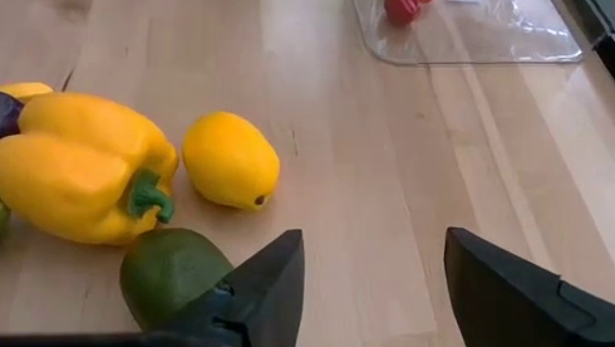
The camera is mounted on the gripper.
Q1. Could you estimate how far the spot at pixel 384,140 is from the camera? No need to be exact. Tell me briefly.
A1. The spot at pixel 384,140 sits 0.31 meters from the camera.

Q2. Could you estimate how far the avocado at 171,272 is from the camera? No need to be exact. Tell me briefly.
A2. The avocado at 171,272 sits 0.19 meters from the camera.

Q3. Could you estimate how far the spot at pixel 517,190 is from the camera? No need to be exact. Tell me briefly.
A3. The spot at pixel 517,190 sits 0.30 meters from the camera.

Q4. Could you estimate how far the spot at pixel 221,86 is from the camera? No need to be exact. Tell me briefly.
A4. The spot at pixel 221,86 sits 0.32 meters from the camera.

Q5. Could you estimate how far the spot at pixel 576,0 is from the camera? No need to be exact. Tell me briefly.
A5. The spot at pixel 576,0 sits 0.44 meters from the camera.

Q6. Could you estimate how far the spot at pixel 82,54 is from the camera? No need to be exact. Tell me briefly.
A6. The spot at pixel 82,54 sits 0.33 meters from the camera.

